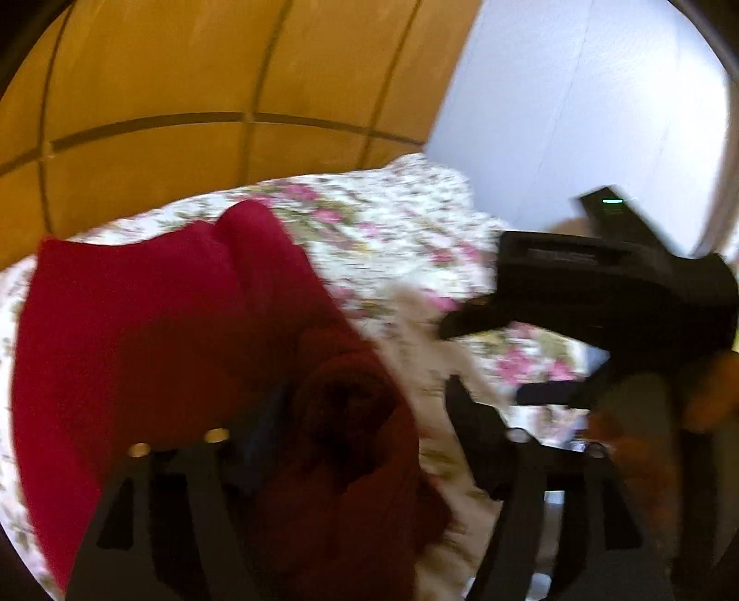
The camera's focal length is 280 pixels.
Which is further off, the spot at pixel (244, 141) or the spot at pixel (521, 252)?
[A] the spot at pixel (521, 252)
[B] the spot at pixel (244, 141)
[B]
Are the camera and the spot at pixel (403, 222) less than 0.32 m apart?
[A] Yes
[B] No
[B]
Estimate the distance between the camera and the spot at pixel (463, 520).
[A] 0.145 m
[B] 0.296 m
[A]
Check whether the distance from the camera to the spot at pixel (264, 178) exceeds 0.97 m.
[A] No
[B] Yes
[A]
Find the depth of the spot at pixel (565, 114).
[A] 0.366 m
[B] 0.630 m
[B]
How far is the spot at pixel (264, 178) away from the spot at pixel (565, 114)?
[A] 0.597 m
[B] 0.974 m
[B]
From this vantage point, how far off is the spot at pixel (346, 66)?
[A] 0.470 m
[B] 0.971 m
[A]
